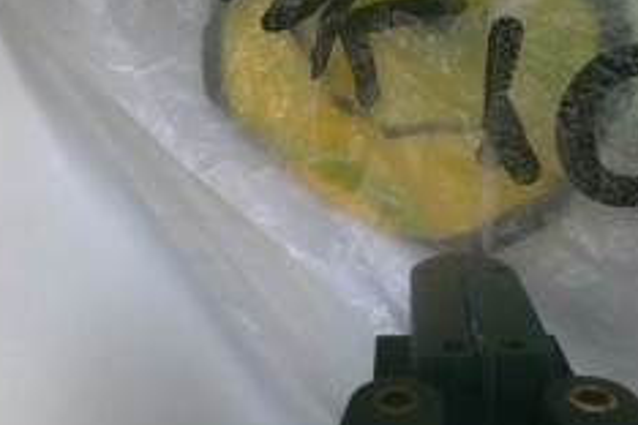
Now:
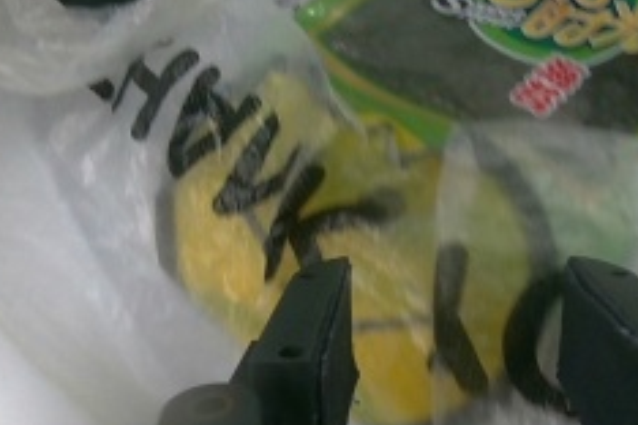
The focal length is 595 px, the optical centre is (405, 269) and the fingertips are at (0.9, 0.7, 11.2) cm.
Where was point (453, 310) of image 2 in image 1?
[504, 95]
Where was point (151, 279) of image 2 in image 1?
[194, 102]
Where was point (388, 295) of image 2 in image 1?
[442, 94]
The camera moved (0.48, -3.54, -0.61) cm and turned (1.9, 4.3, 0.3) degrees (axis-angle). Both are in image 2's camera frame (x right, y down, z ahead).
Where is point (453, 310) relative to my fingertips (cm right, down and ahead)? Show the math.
In image 1: (504, 95)
Lens distortion: small
With the camera's turn undone = (504, 95) rotated by (-1.9, -4.3, -0.3) degrees = (457, 117)
Disparity in y = 117 − 310 = -193 px
Pixels from centre = 117 − 269 = -152 px
Depth = (focal length × move down − pixels from centre × move ahead) / disparity = (595 × (-3.54) − (-152) × (-0.61)) / (-193) = (-2106.3 − 92.72) / (-193) = -2199.02 / (-193) = 11.4 cm
Right of the camera = (x − centre x) × depth / focal length = (453 − 405) × 11.4 / 595 = 0.9 cm
Down from the camera = (y − centre y) × depth / focal length = (310 − 269) × 11.4 / 595 = 0.8 cm
From the fingertips = (right, down, depth) − fingertips = (0.9, 0.8, 11.4) − (0.9, 0.7, 11.2) = (0.0, 0.1, 0.2) cm
Would the fingertips close on that exact spot? yes
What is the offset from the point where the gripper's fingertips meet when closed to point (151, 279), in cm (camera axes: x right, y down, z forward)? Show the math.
In image 1: (194, 102)
Lens distortion: small
With the camera's turn undone = (194, 102) rotated by (-1.9, -4.3, -0.3) degrees = (144, 120)
Disparity in y = 120 − 279 = -159 px
Pixels from centre = 120 − 269 = -149 px
Depth = (focal length × move down − pixels from centre × move ahead) / disparity = (595 × (-3.54) − (-149) × (-0.61)) / (-159) = (-2106.3 − 90.89) / (-159) = -2197.19 / (-159) = 13.8 cm
Right of the camera = (x − centre x) × depth / focal length = (151 − 405) × 13.8 / 595 = -5.9 cm
Down from the camera = (y − centre y) × depth / focal length = (279 − 269) × 13.8 / 595 = 0.2 cm
From the fingertips = (right, down, depth) − fingertips = (-5.9, 0.2, 13.8) − (0.9, 0.7, 11.2) = (-6.8, -0.5, 2.6) cm
Would the fingertips close on that exact spot? no
